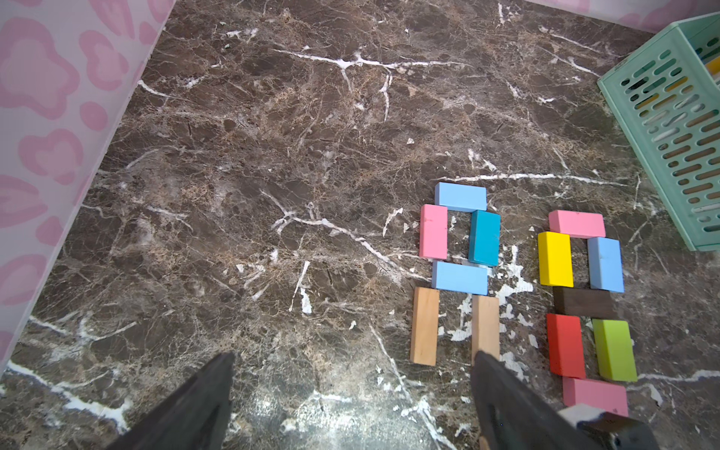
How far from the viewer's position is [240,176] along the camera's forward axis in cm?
31.3

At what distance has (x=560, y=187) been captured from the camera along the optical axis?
34.2cm

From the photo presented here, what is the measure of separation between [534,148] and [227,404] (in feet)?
1.411

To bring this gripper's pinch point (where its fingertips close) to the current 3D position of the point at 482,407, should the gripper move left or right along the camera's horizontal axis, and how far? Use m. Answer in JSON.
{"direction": "right", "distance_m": 0.046}

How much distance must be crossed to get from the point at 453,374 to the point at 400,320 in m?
0.079

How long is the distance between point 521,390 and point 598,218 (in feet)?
1.192

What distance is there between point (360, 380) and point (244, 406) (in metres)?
0.122

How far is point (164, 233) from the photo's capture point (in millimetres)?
291

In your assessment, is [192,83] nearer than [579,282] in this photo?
No

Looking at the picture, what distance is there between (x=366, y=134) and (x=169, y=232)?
0.267 metres

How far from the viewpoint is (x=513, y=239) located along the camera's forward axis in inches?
12.61

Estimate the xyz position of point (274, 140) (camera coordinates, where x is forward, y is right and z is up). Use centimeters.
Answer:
(32.7, -10.1, 10.3)

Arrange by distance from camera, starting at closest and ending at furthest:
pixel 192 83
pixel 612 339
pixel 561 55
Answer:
1. pixel 612 339
2. pixel 192 83
3. pixel 561 55

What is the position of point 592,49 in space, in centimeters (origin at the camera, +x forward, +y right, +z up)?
(40.0, 38.4, 26.1)

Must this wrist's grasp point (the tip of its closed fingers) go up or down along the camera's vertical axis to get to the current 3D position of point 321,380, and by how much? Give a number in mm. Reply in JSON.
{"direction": "down", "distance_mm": 106}

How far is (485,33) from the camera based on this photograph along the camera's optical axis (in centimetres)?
39.2

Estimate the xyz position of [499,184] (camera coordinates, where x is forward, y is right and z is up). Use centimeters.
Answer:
(33.6, 19.7, 5.0)

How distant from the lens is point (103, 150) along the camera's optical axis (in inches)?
12.09

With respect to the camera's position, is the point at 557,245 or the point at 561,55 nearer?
the point at 557,245

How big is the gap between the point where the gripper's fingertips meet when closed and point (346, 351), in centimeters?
19.9

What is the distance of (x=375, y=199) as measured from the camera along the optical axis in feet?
1.045

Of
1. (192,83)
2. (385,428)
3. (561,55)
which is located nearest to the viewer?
(385,428)

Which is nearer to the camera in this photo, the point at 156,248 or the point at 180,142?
the point at 156,248

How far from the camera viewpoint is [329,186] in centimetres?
31.8

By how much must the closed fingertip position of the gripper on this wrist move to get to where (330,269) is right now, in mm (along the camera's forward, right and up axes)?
(200, -25, 1)

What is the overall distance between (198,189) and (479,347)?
367mm

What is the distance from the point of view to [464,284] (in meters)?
0.288
